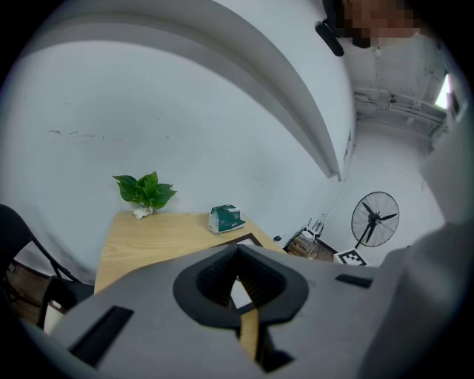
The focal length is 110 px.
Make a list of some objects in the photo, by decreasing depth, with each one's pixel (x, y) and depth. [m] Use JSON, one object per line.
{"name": "green tissue pack", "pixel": [224, 218], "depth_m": 0.428}
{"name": "green potted plant", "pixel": [146, 192], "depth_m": 0.298}

